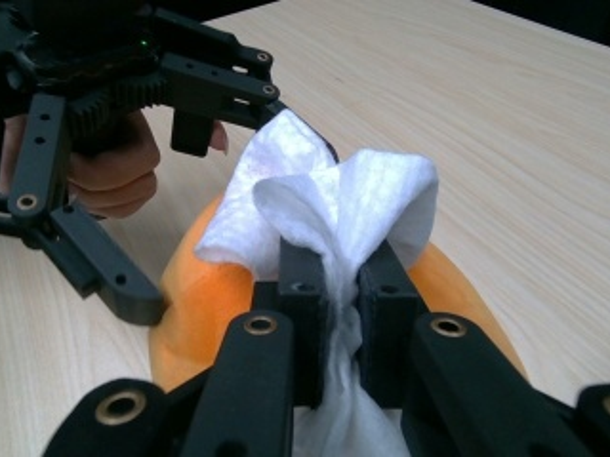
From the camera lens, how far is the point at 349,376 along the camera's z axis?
0.271 ft

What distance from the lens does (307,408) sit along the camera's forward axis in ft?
0.265

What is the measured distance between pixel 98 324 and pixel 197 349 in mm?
159

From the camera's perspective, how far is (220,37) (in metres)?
0.187

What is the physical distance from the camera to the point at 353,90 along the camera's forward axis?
0.391 m

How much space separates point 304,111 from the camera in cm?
36.7

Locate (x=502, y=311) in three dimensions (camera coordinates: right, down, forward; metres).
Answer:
(0.105, 0.044, 0.226)

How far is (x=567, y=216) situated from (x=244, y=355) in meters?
0.277

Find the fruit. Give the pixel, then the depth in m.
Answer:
(203, 305), 0.099 m

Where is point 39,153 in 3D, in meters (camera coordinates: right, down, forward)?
(-0.088, -0.025, 0.132)

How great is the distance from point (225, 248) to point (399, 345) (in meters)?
0.044

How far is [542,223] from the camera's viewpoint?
26.9 cm

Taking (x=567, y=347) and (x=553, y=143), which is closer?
(x=567, y=347)

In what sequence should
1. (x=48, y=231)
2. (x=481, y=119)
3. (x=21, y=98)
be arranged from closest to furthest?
(x=48, y=231)
(x=21, y=98)
(x=481, y=119)

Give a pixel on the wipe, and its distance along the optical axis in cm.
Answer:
(342, 204), 9.5 cm

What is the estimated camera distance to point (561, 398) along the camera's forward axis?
194 mm

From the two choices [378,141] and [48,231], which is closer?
[48,231]

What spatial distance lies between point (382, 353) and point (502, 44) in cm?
46.9

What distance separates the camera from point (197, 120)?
0.636 ft
